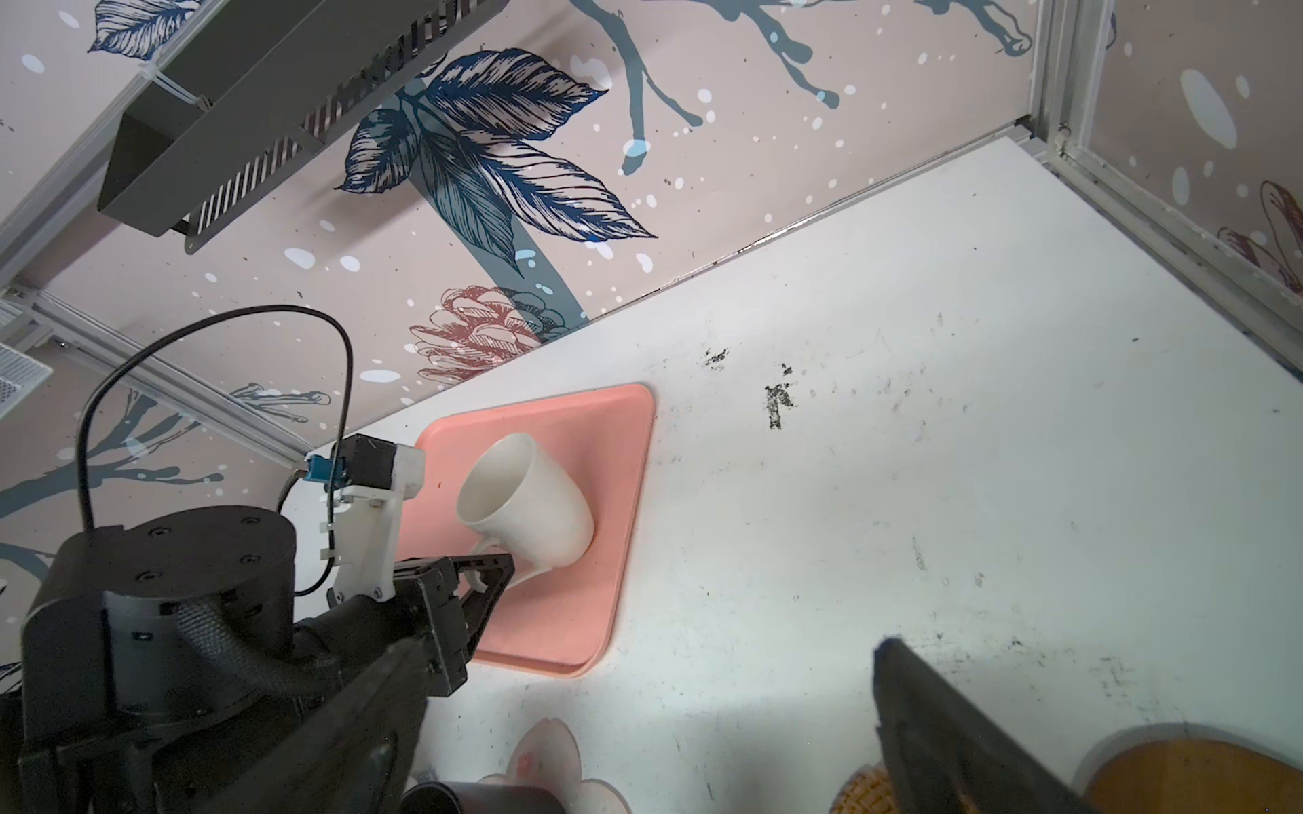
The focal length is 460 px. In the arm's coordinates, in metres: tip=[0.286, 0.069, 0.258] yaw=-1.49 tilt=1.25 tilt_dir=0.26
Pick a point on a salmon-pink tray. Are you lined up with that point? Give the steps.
Salmon-pink tray: at (554, 617)
Where the gripper would land if lowered vertically: (850, 772)
Error right in the image ≈ -0.216 m
Error up in the image ≈ 0.112 m
Image right, in the arm's axes = (cos(yaw), sin(yaw)) = (cos(-1.49), sin(-1.49)) = (0.081, -0.997)
Image up, in the arm's axes = (-sin(yaw), cos(yaw)) = (0.997, 0.081)
Move = error right × image right + error up × image up = -0.216 × (0.081, -0.997) + 0.112 × (0.997, 0.081) = (0.094, 0.224) m
New position = tip + move = (0.286, 0.069) + (0.094, 0.224) = (0.380, 0.293) m
Distance to move = √(0.094² + 0.224²) = 0.243 m
Lined up (within 0.02 m)? 0.243 ≥ 0.02, so no
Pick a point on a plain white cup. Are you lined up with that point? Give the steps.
Plain white cup: at (522, 501)
Where the gripper would land if lowered vertically: (850, 772)
Error right in the image ≈ -0.175 m
Error up in the image ≈ 0.155 m
Image right, in the arm's axes = (cos(yaw), sin(yaw)) = (cos(-1.49), sin(-1.49)) = (0.081, -0.997)
Image up, in the arm's axes = (-sin(yaw), cos(yaw)) = (0.997, 0.081)
Move = error right × image right + error up × image up = -0.175 × (0.081, -0.997) + 0.155 × (0.997, 0.081) = (0.140, 0.187) m
New position = tip + move = (0.286, 0.069) + (0.140, 0.187) = (0.426, 0.256) m
Distance to move = √(0.140² + 0.187²) = 0.234 m
Lined up (within 0.02 m)? 0.234 ≥ 0.02, so no
